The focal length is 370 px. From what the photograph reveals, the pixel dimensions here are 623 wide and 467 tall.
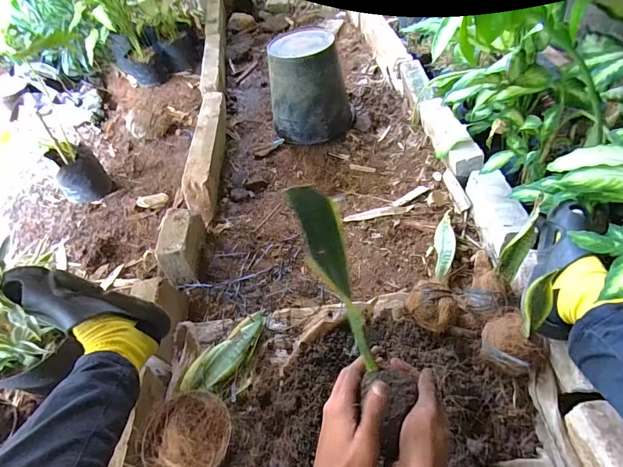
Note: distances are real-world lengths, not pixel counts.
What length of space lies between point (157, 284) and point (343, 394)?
60.3cm

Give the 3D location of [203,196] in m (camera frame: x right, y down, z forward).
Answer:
(-0.326, -0.111, 1.106)

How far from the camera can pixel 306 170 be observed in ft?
4.325

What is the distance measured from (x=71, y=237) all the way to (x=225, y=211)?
1.611 ft

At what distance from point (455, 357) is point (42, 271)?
76.9 cm

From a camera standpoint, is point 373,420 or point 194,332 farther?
point 194,332

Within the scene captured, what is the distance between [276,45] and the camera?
129.6 cm

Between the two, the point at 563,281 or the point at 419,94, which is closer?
the point at 563,281

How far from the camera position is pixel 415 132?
4.420 ft

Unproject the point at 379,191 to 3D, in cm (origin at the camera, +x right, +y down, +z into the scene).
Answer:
(22.5, -13.8, 121.8)

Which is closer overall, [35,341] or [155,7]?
[35,341]

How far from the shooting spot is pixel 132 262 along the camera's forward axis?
3.581 feet

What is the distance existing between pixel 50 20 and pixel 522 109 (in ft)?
6.765

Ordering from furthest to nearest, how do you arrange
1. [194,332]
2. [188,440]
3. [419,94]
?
[419,94], [194,332], [188,440]

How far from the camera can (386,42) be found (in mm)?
1727

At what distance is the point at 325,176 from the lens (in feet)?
4.229

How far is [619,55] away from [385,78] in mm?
989

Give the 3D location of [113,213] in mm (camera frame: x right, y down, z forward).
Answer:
(-678, -70, 1257)

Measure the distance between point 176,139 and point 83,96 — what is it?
0.604 metres

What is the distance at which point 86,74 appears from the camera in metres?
1.839

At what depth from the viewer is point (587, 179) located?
555mm

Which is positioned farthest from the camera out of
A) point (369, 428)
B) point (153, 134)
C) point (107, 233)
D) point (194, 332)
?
point (153, 134)

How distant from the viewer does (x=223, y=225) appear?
1.145m
